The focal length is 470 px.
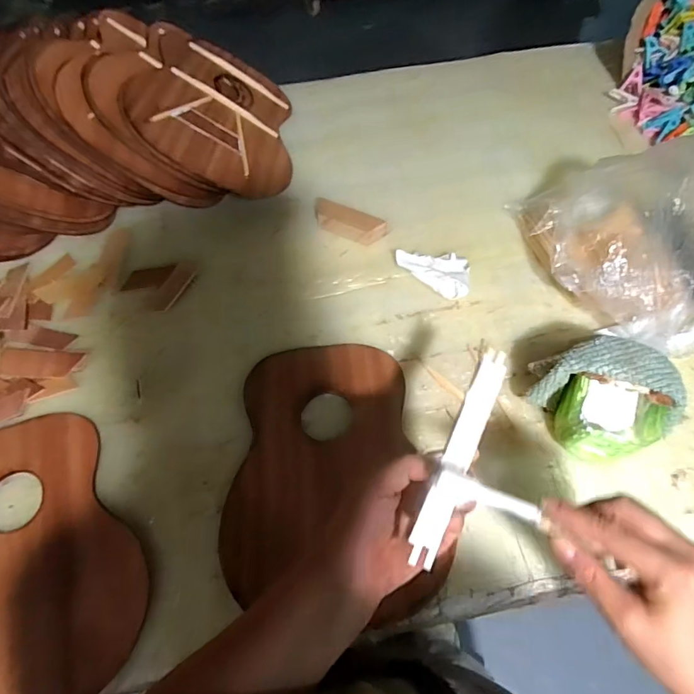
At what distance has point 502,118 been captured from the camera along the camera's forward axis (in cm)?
85.0

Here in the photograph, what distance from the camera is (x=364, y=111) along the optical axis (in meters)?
0.833

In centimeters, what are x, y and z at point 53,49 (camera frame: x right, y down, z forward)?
(-37.4, -38.0, 60.6)

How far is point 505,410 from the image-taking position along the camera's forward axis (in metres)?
0.562

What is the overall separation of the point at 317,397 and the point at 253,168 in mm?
365

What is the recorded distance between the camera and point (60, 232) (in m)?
0.650

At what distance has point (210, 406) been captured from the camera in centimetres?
56.4

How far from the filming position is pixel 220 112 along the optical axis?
71.4cm

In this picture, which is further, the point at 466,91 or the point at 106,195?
the point at 466,91

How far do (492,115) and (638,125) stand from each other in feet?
0.786

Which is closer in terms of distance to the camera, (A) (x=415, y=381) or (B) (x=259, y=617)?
(B) (x=259, y=617)

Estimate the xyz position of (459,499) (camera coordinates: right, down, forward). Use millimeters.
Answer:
(80, 108, 337)

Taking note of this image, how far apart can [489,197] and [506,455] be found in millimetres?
395

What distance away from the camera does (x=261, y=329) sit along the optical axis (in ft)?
2.015

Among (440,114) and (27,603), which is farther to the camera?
(440,114)

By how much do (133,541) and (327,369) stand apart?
285mm

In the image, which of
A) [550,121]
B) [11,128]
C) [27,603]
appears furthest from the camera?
[550,121]

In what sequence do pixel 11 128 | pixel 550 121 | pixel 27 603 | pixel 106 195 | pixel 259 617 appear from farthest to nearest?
pixel 550 121, pixel 106 195, pixel 11 128, pixel 27 603, pixel 259 617

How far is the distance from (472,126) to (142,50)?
0.547m

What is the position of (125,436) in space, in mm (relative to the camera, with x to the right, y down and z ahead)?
(-264, 106, 564)

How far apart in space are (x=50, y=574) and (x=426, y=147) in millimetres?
803

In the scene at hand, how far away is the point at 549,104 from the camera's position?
851 mm

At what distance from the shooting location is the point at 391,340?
61.1 centimetres
